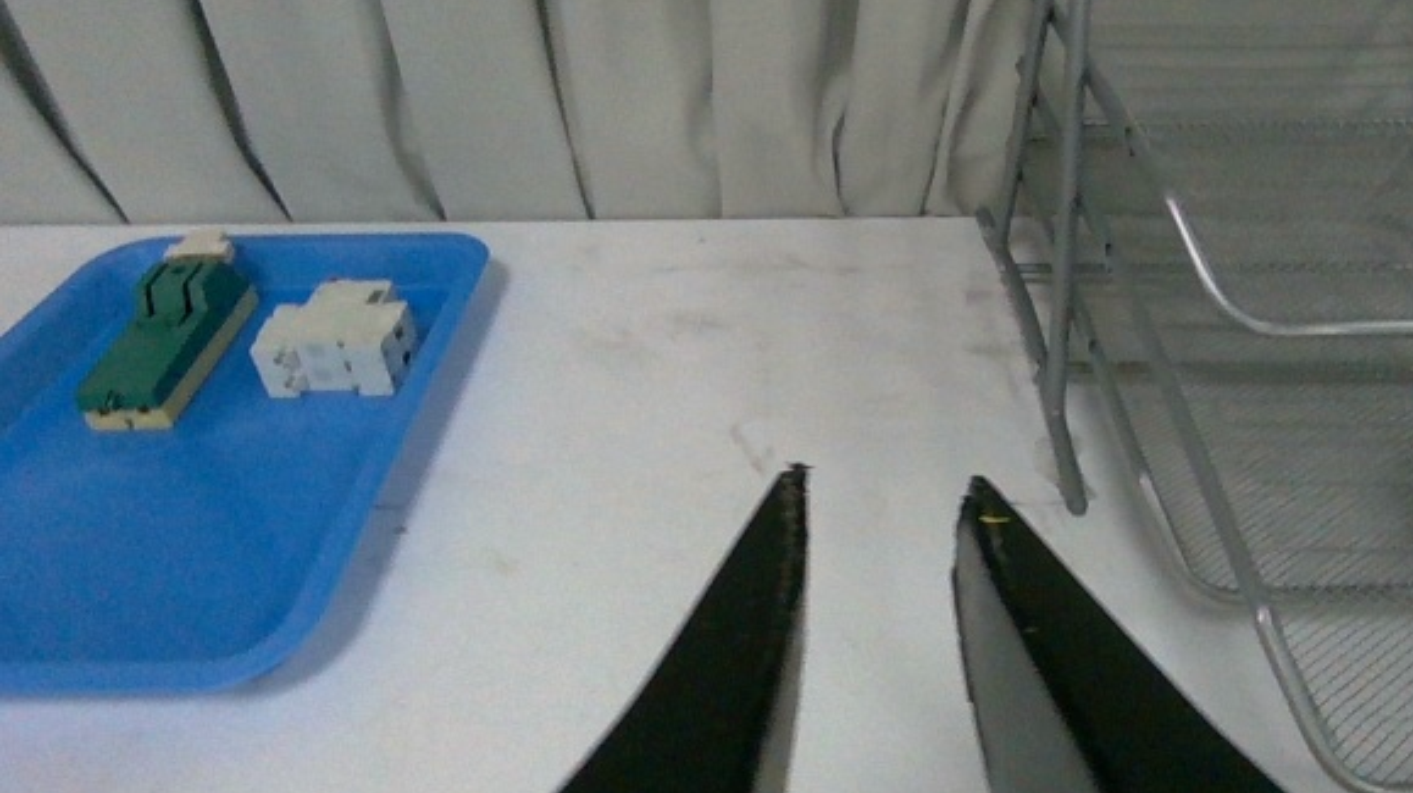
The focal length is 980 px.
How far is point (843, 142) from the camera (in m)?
0.647
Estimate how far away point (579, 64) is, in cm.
61.0
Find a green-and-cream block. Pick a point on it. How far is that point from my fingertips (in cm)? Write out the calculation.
Where the fingertips would meet: pixel (865, 473), depth: about 10.2 cm
Green-and-cream block: pixel (164, 347), depth: about 53.9 cm
Forward = object depth - fingertip depth = 53.9 - 10.2 = 43.7 cm
Right of the fingertips: about -35.2 cm
Down from the fingertips: about 2.3 cm
Distance = sqrt(forward^2 + right^2 + down^2) = sqrt(43.7^2 + (-35.2)^2 + 2.3^2) = 56.2 cm
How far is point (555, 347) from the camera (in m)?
0.582
